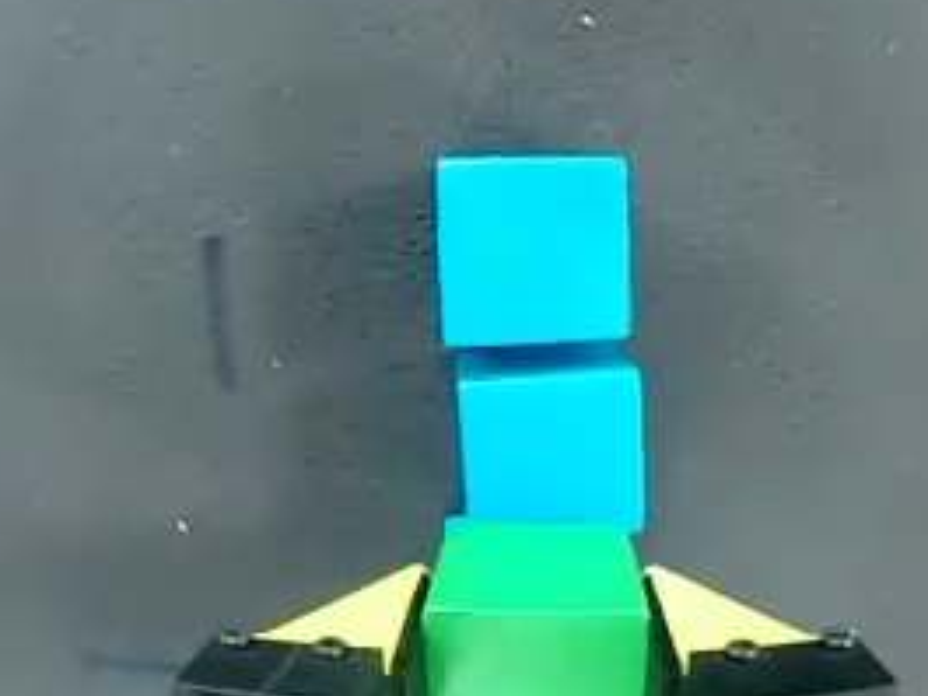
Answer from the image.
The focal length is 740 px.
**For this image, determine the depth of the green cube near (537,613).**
About 8.8 cm.

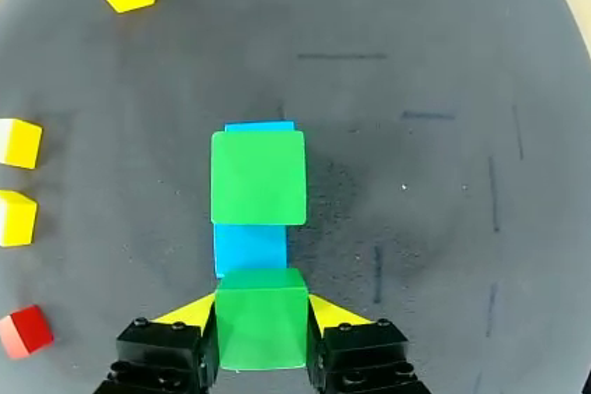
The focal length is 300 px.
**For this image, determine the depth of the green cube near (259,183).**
About 9.2 cm.

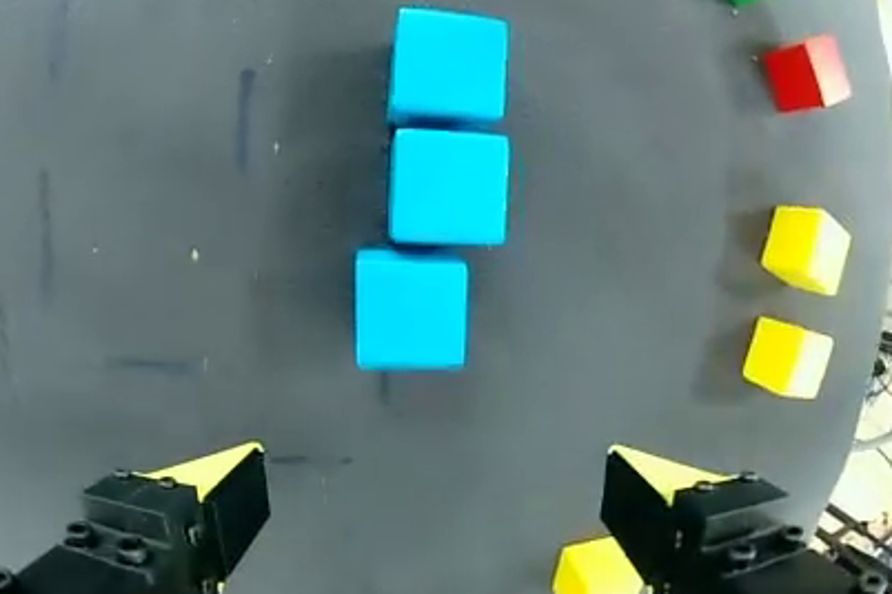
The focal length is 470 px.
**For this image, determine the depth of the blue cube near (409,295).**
About 12.4 cm.

